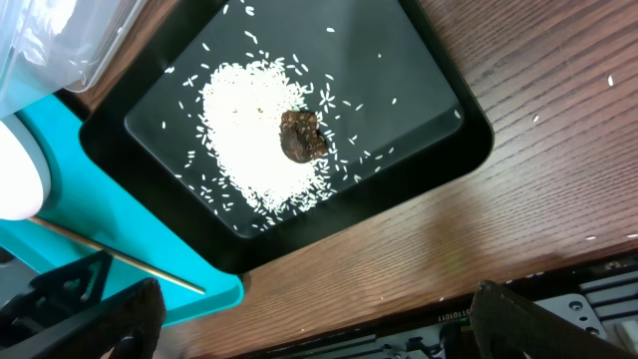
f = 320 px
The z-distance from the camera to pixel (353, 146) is 25.8 cm.
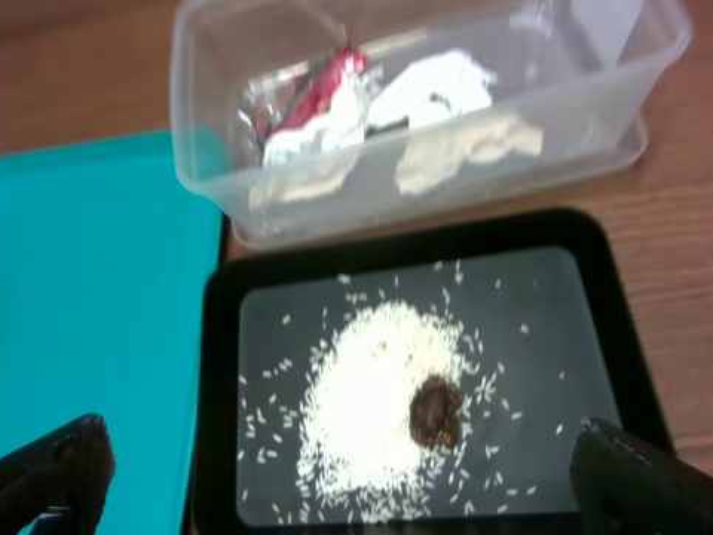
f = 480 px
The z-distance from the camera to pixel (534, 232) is 33.4 cm.
